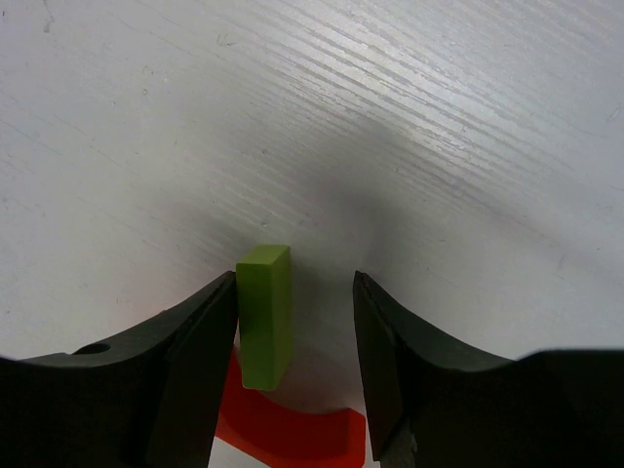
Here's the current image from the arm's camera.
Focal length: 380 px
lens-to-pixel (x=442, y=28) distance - 12.4 centimeters
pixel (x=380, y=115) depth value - 13.3 centimeters
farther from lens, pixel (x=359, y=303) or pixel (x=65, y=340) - Pixel (x=65, y=340)
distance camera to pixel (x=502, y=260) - 14.1 centimeters
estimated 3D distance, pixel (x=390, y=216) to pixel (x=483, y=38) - 6.6 centimeters
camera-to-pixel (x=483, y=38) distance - 12.3 centimeters
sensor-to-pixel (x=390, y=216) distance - 14.2 centimeters
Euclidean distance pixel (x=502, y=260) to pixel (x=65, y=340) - 19.4 centimeters
